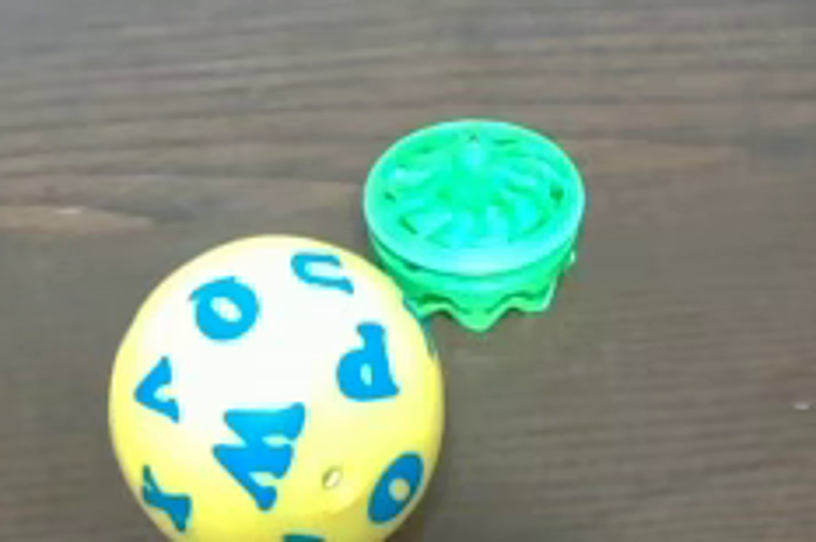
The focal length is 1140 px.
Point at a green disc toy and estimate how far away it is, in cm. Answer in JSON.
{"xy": [471, 215], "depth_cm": 26.6}
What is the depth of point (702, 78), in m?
0.32
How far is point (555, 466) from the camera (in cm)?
24.7
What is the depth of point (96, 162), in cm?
32.5
